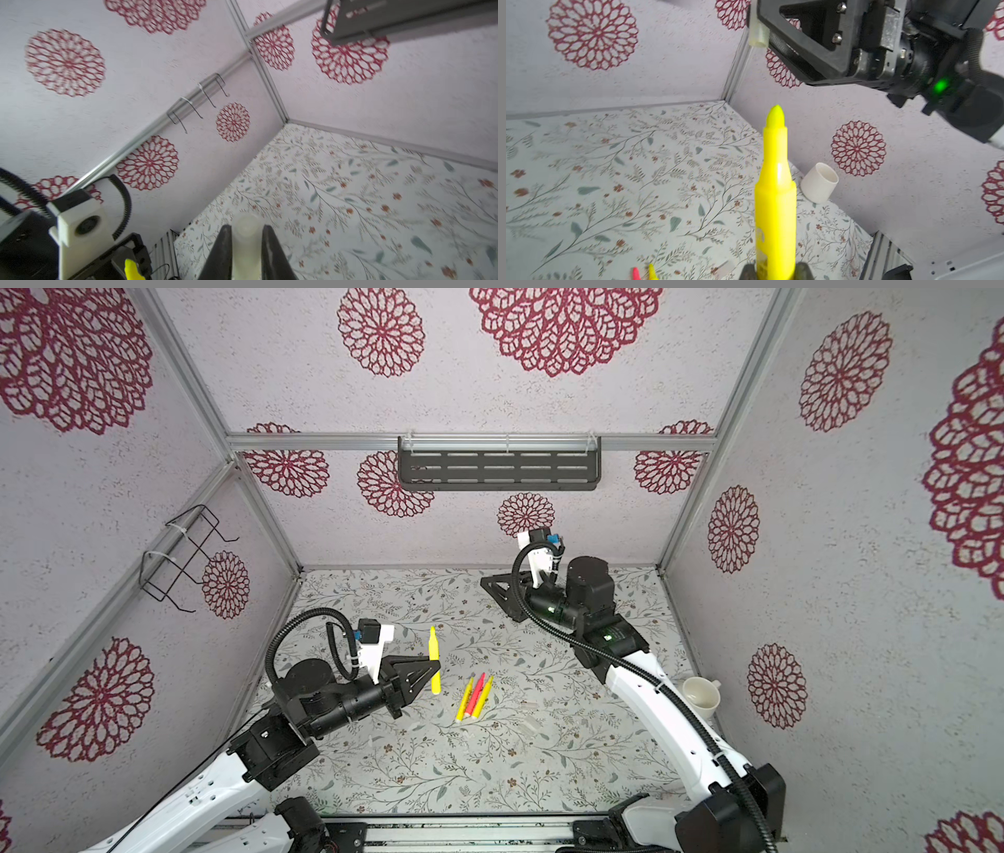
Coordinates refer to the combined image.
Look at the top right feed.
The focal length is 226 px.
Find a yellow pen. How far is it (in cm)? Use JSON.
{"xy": [775, 209], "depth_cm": 7.6}
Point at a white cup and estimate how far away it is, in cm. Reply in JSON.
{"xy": [818, 187], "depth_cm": 66.7}
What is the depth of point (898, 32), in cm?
17.0
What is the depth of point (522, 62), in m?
0.443
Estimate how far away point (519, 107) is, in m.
0.476
